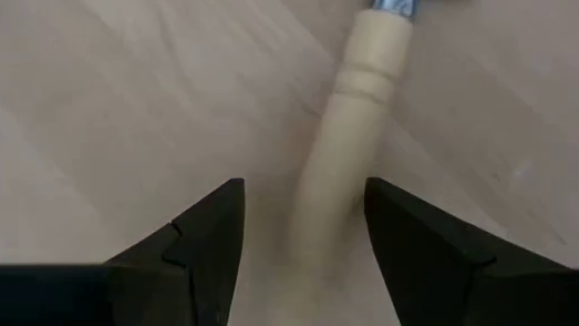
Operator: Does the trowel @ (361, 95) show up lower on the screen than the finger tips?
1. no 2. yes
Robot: 1. no
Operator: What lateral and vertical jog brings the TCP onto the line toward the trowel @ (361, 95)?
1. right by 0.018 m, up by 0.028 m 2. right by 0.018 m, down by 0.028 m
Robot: 1. right by 0.018 m, up by 0.028 m
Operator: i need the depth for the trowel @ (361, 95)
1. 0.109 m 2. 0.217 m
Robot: 1. 0.109 m
